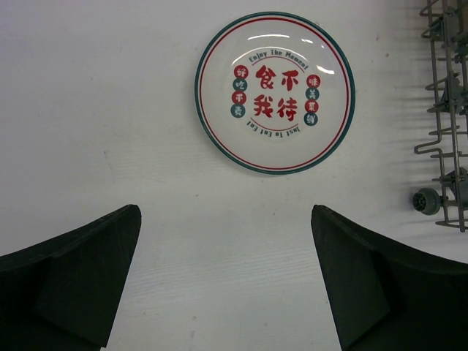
### Which of the top plate seen at column 275, row 83 and the small wheel is the more distant one from the gripper's fingertips? Return JSON.
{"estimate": "small wheel"}

### In the displayed image, does the dish rack seen at column 446, row 32 lie down or up relative to the small wheel? Return JSON.
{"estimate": "up"}

### To line the gripper up with the dish rack seen at column 446, row 32 along the image's horizontal axis, should it move left or right? Return JSON.
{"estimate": "right"}

